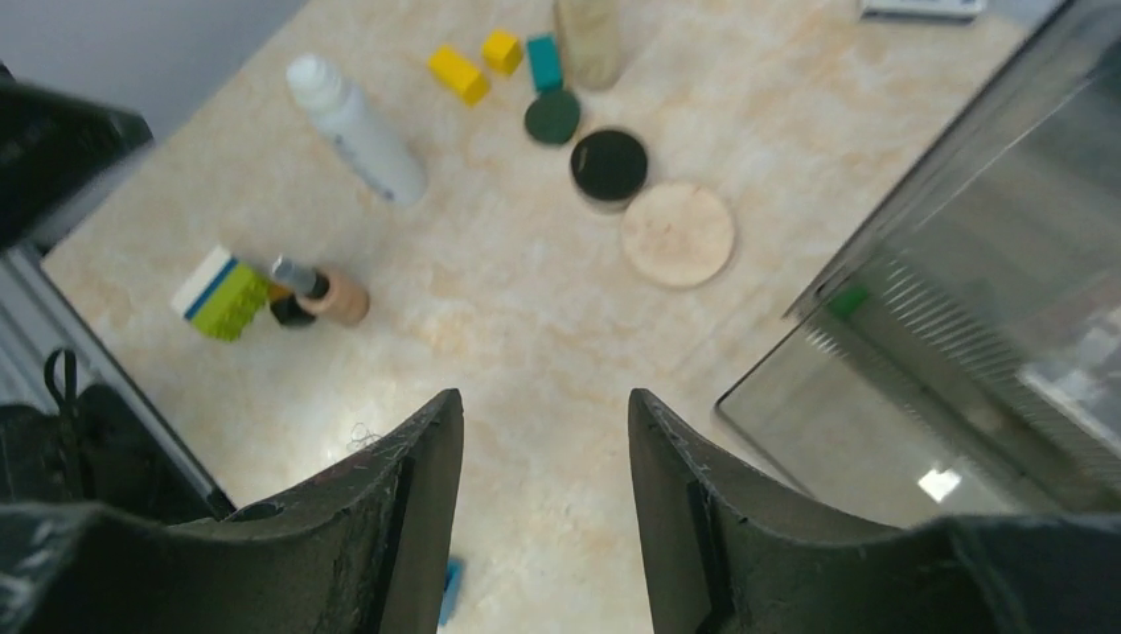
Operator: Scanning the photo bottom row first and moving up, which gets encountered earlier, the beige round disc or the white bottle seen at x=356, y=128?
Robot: The beige round disc
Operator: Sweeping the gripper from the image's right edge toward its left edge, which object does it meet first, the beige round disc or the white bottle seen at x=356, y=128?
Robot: The beige round disc
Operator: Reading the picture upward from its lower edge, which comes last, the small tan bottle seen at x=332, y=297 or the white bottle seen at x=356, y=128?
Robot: The white bottle
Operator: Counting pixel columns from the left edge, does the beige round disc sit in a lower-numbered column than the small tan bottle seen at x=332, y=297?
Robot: No
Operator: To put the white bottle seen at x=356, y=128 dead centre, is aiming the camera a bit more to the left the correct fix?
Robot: Yes
